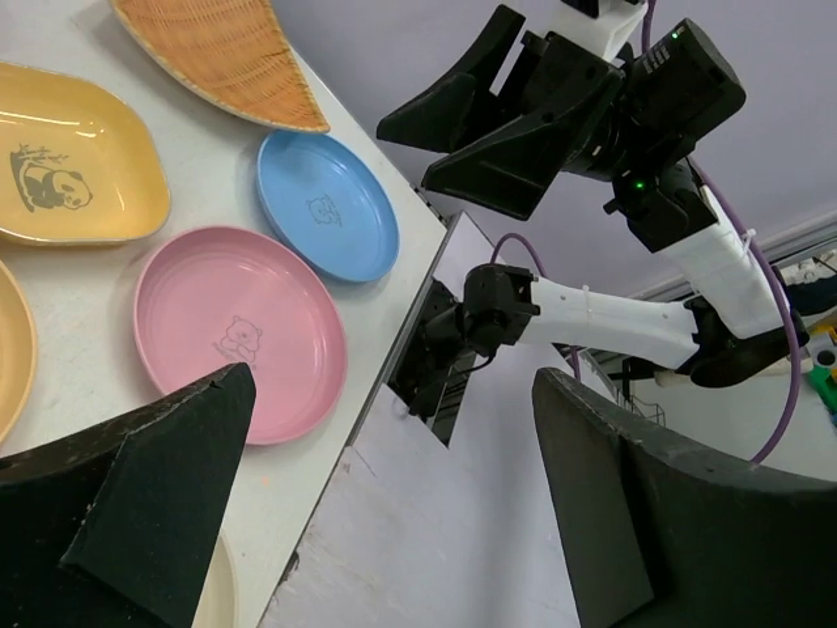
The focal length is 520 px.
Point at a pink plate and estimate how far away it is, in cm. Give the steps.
Pixel: (225, 295)
Edges: (143, 273), (341, 388)
Apparent span = sqrt((341 - 143)^2 + (388 - 273)^2) = 229 px
Actual span: about 19.9 cm
Depth = focal length * actual span / apparent span = 520 * 19.9 / 229 = 45.2 cm
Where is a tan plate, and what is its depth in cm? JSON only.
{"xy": [83, 182], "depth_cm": 40.5}
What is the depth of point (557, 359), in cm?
90.8
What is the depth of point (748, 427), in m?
2.025
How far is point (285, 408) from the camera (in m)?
0.459
